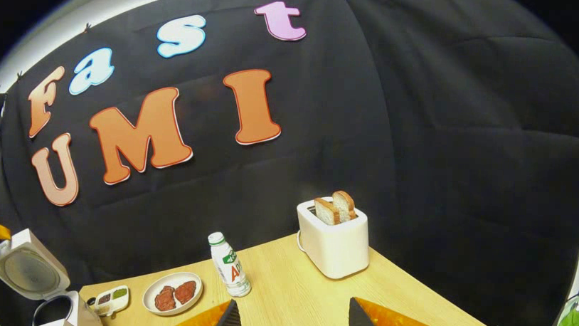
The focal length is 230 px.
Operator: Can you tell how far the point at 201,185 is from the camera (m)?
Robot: The camera is 0.732m from the point at 201,185.
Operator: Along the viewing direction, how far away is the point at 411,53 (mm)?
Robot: Maybe 698mm.
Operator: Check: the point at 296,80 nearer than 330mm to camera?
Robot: No.
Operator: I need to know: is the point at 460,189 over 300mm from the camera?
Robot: Yes.
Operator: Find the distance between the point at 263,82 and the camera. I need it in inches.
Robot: About 29.6in.
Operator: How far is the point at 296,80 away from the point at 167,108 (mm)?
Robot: It comes to 453mm.
